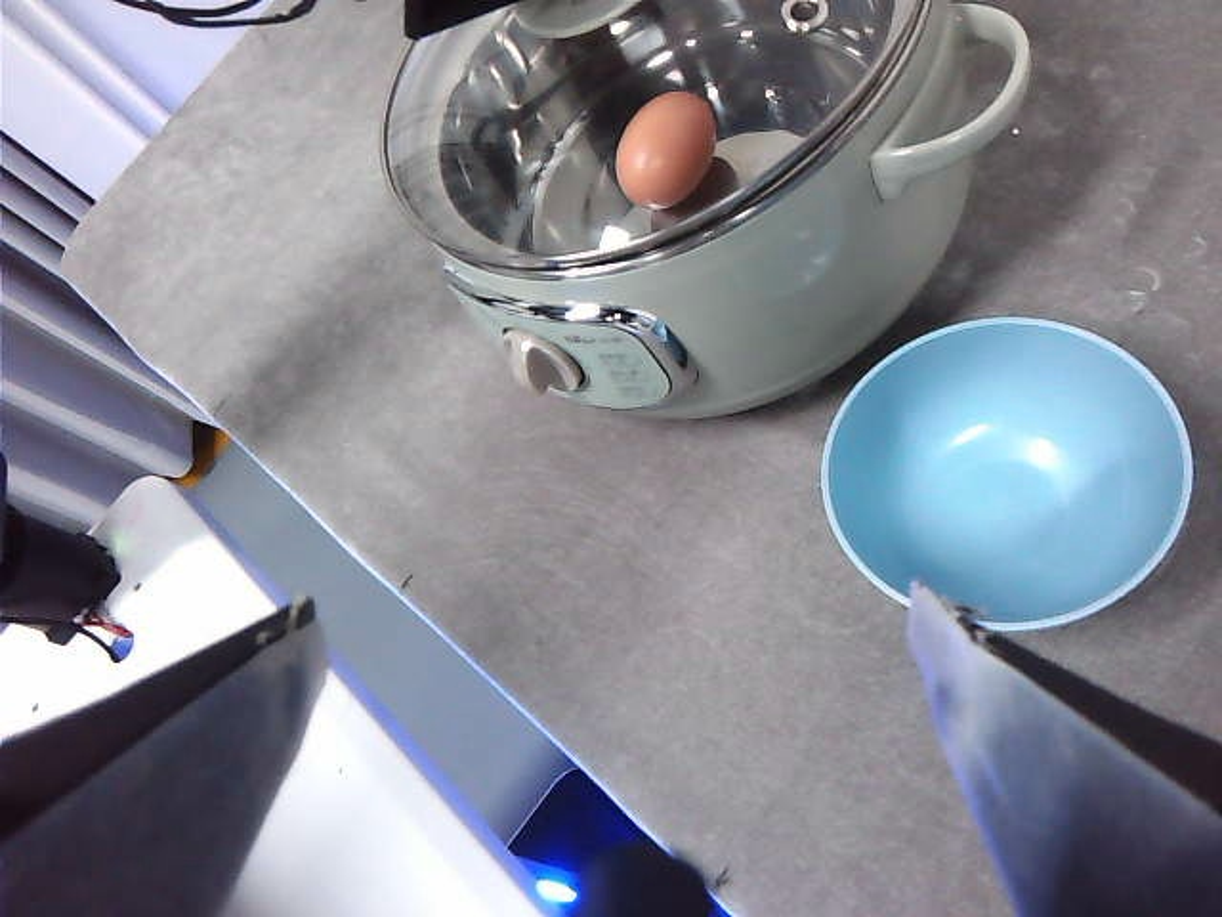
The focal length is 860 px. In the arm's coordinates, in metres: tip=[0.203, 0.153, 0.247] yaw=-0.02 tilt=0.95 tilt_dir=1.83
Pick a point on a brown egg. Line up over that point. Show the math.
Brown egg: at (667, 146)
Spot straight below the gripper: (840, 824)
Error right in the image ≈ -0.033 m
Error up in the image ≈ 0.274 m
Image right, in the arm's axes = (cos(yaw), sin(yaw)) = (cos(-0.02), sin(-0.02)) = (1.000, -0.020)
Image up, in the arm's axes = (-sin(yaw), cos(yaw)) = (0.020, 1.000)
Move = error right × image right + error up × image up = -0.033 × (1.000, -0.020) + 0.274 × (0.020, 1.000) = (-0.028, 0.275) m
Target = tip + move = (0.203, 0.153) + (-0.028, 0.275) = (0.175, 0.428) m
Length of the move = √((-0.028)² + 0.275²) = 0.276 m
Lined up before the move (within 0.02 m)? 0.276 ≥ 0.02, so no
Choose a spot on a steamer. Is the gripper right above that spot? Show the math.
Steamer: at (762, 285)
Spot straight below the gripper: (840, 824)
Error right in the image ≈ 0.006 m, ignoring height (the point only appears left of the landing spot because of the viewpoint)
Error up in the image ≈ 0.171 m
Image right, in the arm's axes = (cos(yaw), sin(yaw)) = (cos(-0.02), sin(-0.02)) = (1.000, -0.020)
Image up, in the arm's axes = (-sin(yaw), cos(yaw)) = (0.020, 1.000)
Move = error right × image right + error up × image up = 0.006 × (1.000, -0.020) + 0.171 × (0.020, 1.000) = (0.009, 0.171) m
Target = tip + move = (0.203, 0.153) + (0.009, 0.171) = (0.212, 0.324) m
Length of the move = √(0.009² + 0.171²) = 0.171 m
Lined up (within 0.02 m)? 0.171 ≥ 0.02, so no
